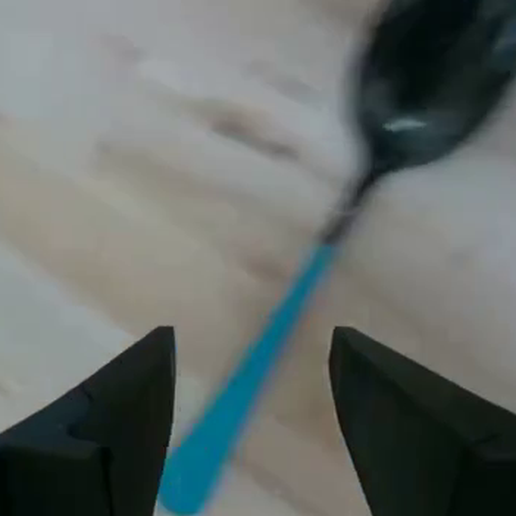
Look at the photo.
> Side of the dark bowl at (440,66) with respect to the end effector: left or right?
right
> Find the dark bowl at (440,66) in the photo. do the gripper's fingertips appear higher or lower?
lower
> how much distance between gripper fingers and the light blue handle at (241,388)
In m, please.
0.064
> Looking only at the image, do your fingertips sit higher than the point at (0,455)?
yes
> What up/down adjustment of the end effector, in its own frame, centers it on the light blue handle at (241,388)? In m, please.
down: 0.043
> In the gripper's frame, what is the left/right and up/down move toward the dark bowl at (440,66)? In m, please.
right: 0.054, up: 0.062
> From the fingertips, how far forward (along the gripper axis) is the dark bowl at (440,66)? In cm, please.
4.9
